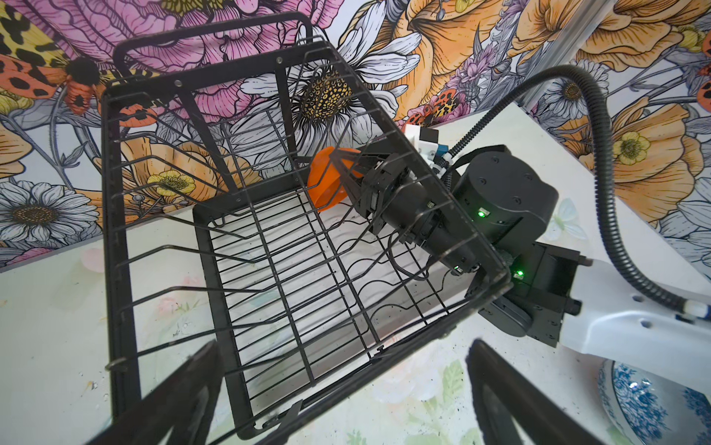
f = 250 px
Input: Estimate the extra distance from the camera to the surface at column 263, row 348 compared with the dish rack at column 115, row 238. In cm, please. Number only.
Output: 19.6
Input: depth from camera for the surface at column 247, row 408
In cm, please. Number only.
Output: 28.3
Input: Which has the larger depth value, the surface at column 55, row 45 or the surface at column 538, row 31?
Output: surface at column 538, row 31
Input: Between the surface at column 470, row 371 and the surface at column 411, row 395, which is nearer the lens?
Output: surface at column 470, row 371
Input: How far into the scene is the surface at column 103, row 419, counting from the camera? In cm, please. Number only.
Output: 29.4
